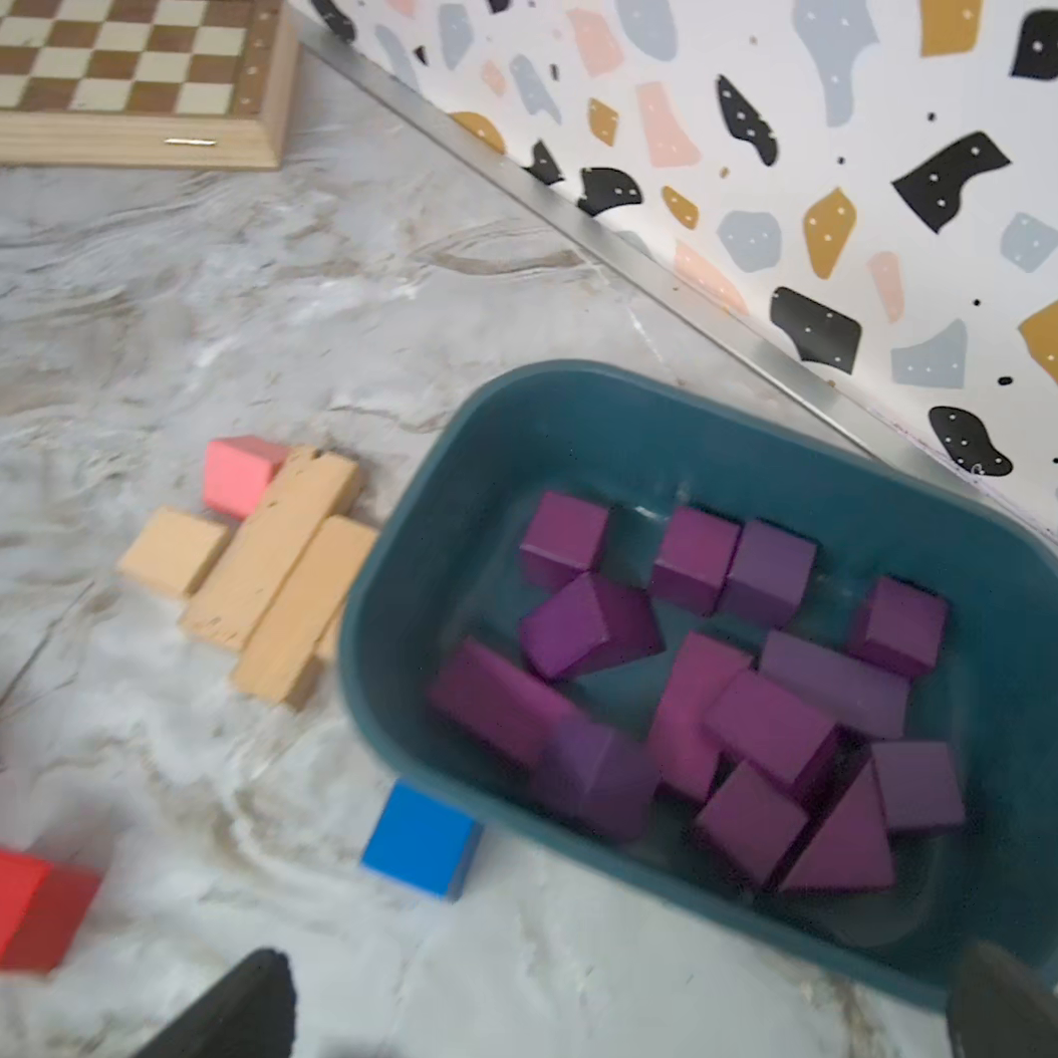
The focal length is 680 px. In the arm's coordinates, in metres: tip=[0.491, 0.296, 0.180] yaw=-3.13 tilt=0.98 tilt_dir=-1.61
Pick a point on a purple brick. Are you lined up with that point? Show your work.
Purple brick: at (857, 692)
Where the gripper would land if lowered straight down: (592, 996)
Offset right in the picture: about 0.102 m
Offset up in the picture: about 0.099 m
Picture right, in the arm's axes = (cos(yaw), sin(yaw)) = (cos(-3.13), sin(-3.13)) = (-1.000, -0.012)
Picture up, in the arm's axes = (-sin(yaw), cos(yaw)) = (0.012, -1.000)
Move = offset right * picture right + offset up * picture up = 0.102 * (-1.000, -0.012) + 0.099 * (0.012, -1.000) = (-0.101, -0.100) m
New position = tip + move = (0.491, 0.296) + (-0.101, -0.100) = (0.390, 0.196) m
Distance to move = sqrt((-0.101)^2 + (-0.100)^2) = 0.142 m
Lined up (within 0.02 m)? 0.142 >= 0.02, so no
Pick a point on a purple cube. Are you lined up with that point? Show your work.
Purple cube: at (771, 566)
Where the gripper would land if lowered straight down: (592, 996)
Offset right in the picture: about 0.067 m
Offset up in the picture: about 0.142 m
Picture right, in the arm's axes = (cos(yaw), sin(yaw)) = (cos(-3.13), sin(-3.13)) = (-1.000, -0.012)
Picture up, in the arm's axes = (-sin(yaw), cos(yaw)) = (0.012, -1.000)
Move = offset right * picture right + offset up * picture up = 0.067 * (-1.000, -0.012) + 0.142 * (0.012, -1.000) = (-0.065, -0.143) m
New position = tip + move = (0.491, 0.296) + (-0.065, -0.143) = (0.426, 0.153) m
Distance to move = sqrt((-0.065)^2 + (-0.143)^2) = 0.157 m
Lined up (within 0.02 m)? 0.157 >= 0.02, so no
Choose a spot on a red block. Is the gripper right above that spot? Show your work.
Red block: at (1, 909)
Where the gripper would land if lowered straight down: (592, 996)
Offset right in the picture: about -0.178 m
Offset up in the picture: about 0.018 m
Picture right, in the arm's axes = (cos(yaw), sin(yaw)) = (cos(-3.13), sin(-3.13)) = (-1.000, -0.012)
Picture up, in the arm's axes = (-sin(yaw), cos(yaw)) = (0.012, -1.000)
Move = offset right * picture right + offset up * picture up = -0.178 * (-1.000, -0.012) + 0.018 * (0.012, -1.000) = (0.178, -0.016) m
New position = tip + move = (0.491, 0.296) + (0.178, -0.016) = (0.669, 0.280) m
Distance to move = sqrt(0.178^2 + (-0.016)^2) = 0.179 m
Lined up (within 0.02 m)? 0.179 >= 0.02, so no
